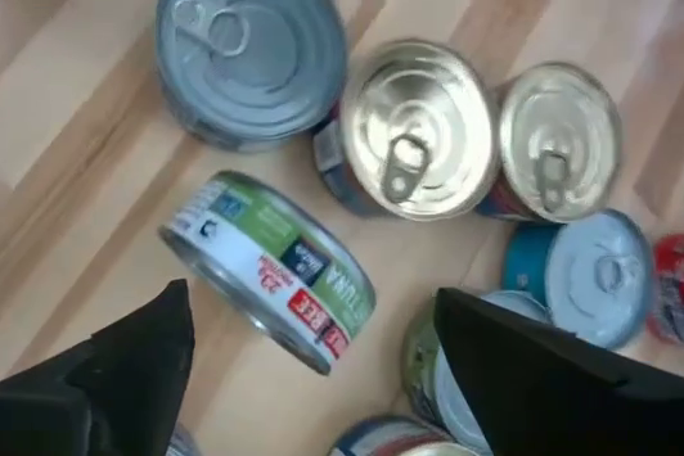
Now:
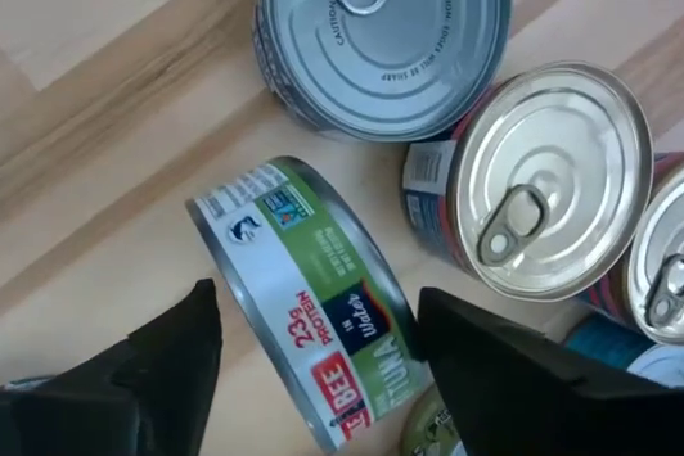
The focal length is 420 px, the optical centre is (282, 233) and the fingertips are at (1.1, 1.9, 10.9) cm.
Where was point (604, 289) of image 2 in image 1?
[505, 196]
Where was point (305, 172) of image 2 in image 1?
[236, 176]
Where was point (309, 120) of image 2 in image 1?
[226, 141]
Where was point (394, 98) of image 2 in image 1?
[282, 104]
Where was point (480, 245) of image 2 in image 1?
[384, 189]
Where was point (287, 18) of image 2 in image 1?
[181, 76]
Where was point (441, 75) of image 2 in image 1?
[309, 78]
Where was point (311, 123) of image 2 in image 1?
[229, 144]
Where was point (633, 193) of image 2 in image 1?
[486, 118]
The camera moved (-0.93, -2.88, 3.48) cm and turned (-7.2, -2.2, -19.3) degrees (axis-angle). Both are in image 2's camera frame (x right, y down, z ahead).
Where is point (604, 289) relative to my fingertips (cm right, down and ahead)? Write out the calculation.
Same point in image 1: (505, 196)
Lens distortion: small
Corrected for the turn = (505, 196) rotated by (7.2, 2.2, 19.3) degrees = (536, 223)
Disparity in x = 536 - 604 = -68 px
Pixels from centre = 536 - 282 = 254 px
Depth = (focal length · move right - pixels from centre · move ahead) / disparity = (420 · (-0.93) - 254 · 3.48) / (-68) = (-390.6 - 883.92) / (-68) = -1274.52 / (-68) = 18.7 cm
Right of the camera ≈ 14.5 cm
Down from the camera ≈ 2.5 cm
From the fingertips = (right, down, depth) - fingertips = (14.5, 2.5, 18.7) - (1.1, 1.9, 10.9) = (13.4, 0.6, 7.8) cm
If I closed now, would that point be between the fingertips? no
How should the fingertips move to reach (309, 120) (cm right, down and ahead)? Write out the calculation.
Same point in image 1: (226, 141)
Lens distortion: small
Corrected for the turn = (226, 141) rotated by (7.2, 2.2, 19.3) degrees = (284, 74)
Disparity in y = 74 - 120 = -46 px
Pixels from centre = 74 - 233 = -159 px
Depth = (focal length · move down - pixels from centre · move ahead) / disparity = (420 · (-2.88) - (-159) · 3.48) / (-46) = (-1209.6 - (-553.32)) / (-46) = -656.28 / (-46) = 14.3 cm
Right of the camera = (x - centre x) · depth / focal length = (309 - 282) · 14.3 / 420 = 0.9 cm
Down from the camera = (y - centre y) · depth / focal length = (120 - 233) · 14.3 / 420 = -3.8 cm
From the fingertips = (right, down, depth) - fingertips = (0.9, -3.8, 14.3) - (1.1, 1.9, 10.9) = (-0.2, -5.7, 3.4) cm
If I closed now, would that point be between the fingertips? no
